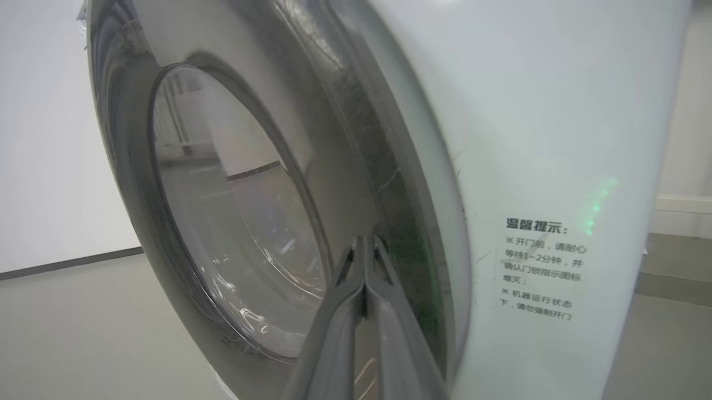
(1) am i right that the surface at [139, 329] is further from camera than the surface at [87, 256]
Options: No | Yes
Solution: No
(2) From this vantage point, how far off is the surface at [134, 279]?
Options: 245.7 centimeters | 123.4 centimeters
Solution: 123.4 centimeters
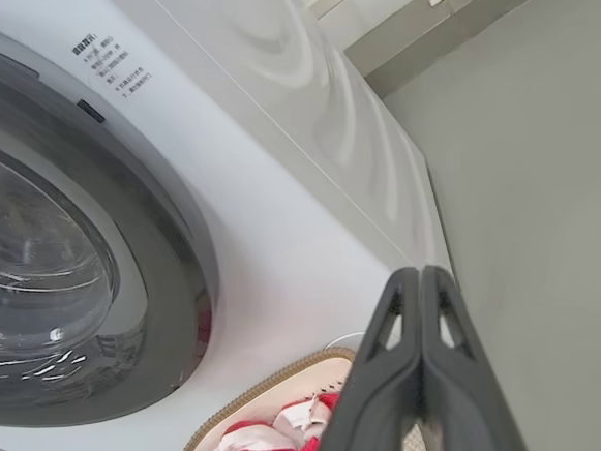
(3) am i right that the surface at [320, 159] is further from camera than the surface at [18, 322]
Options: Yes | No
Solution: No
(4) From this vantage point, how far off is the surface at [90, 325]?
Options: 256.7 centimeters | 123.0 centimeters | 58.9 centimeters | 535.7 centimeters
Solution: 58.9 centimeters
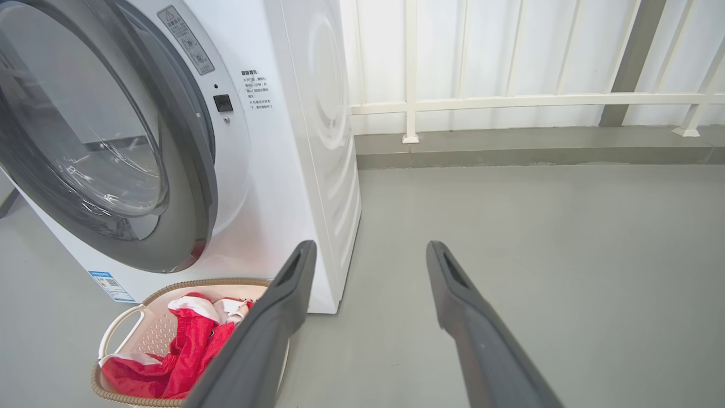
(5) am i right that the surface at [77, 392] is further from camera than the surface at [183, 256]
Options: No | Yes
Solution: Yes
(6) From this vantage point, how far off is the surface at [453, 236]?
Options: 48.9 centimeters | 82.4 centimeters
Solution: 82.4 centimeters
